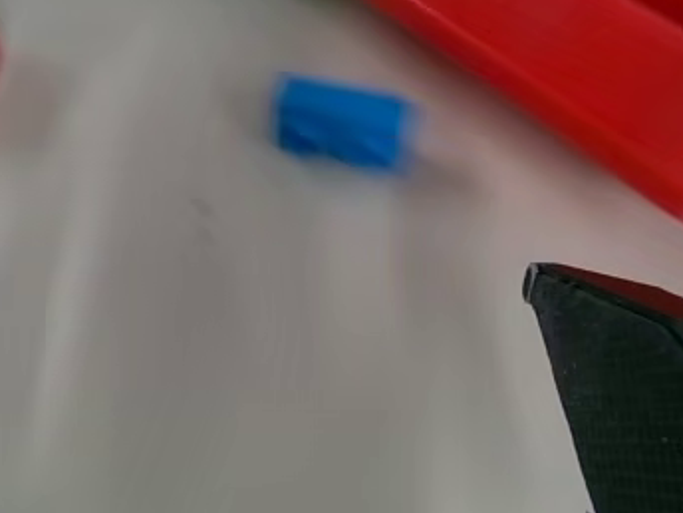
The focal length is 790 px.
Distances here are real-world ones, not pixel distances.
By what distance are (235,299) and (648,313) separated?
9.8 centimetres

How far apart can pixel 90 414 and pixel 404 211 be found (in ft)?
0.266

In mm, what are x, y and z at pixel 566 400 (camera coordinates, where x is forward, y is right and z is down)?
(98, 26, 17)

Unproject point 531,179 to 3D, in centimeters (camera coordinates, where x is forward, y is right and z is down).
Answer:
(18.7, 4.3, -1.8)

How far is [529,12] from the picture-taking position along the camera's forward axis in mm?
167

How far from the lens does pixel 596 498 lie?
0.090 meters

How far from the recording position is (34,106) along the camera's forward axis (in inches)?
7.86

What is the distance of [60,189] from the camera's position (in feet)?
0.599

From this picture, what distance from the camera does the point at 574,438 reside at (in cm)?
9.5

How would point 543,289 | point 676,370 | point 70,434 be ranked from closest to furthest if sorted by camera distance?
point 676,370 → point 543,289 → point 70,434

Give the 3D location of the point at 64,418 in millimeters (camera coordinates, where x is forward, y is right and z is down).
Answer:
(146, -53, 31)

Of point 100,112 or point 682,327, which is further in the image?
point 100,112

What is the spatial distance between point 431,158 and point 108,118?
0.083 m

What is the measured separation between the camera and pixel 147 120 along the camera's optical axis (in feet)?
0.647

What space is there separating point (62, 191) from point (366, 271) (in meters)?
0.075

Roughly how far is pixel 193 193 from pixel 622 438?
0.395 ft

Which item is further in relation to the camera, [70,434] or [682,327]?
[70,434]

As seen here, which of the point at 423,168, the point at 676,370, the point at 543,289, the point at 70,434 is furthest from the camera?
the point at 423,168

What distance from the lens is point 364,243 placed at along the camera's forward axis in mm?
175

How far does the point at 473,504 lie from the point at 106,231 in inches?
3.80

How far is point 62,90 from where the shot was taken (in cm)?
20.4

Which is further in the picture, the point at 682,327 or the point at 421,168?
the point at 421,168

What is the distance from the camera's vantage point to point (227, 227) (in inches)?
6.95
